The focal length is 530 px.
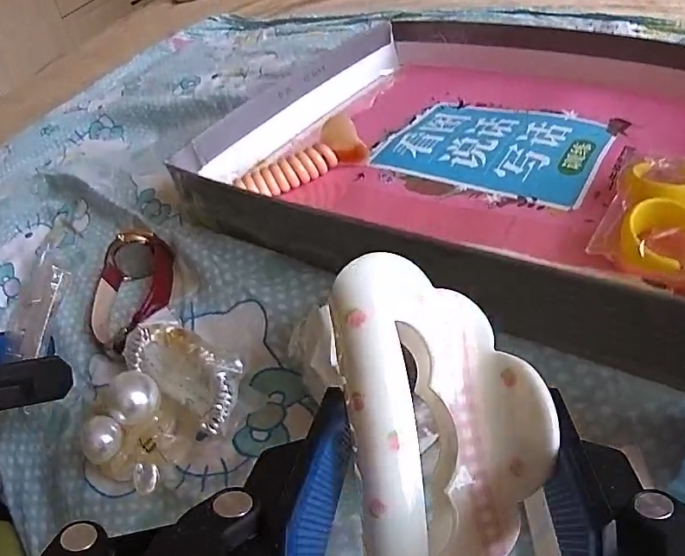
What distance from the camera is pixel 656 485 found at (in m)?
0.134

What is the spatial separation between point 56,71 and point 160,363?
1.035 m

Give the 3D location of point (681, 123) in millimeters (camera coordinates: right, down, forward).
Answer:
(193, -91, 252)

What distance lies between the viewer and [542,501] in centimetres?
14.4

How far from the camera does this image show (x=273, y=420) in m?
0.201

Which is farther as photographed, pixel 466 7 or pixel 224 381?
pixel 466 7

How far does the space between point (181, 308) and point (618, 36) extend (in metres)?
0.310

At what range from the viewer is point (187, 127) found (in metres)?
0.427

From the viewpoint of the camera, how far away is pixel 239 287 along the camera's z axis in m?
0.251

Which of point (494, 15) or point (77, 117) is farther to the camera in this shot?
point (77, 117)

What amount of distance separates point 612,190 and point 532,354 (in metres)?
0.098

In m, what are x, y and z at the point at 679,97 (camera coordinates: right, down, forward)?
(0.208, -0.117, 0.271)

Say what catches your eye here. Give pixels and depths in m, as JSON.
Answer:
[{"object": "orange ribbed clip", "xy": [296, 166], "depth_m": 0.287}]

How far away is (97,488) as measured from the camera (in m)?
0.200

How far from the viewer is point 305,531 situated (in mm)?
82

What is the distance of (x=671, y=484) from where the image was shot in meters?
0.132

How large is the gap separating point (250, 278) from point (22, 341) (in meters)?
0.117

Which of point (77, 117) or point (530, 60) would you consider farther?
point (77, 117)
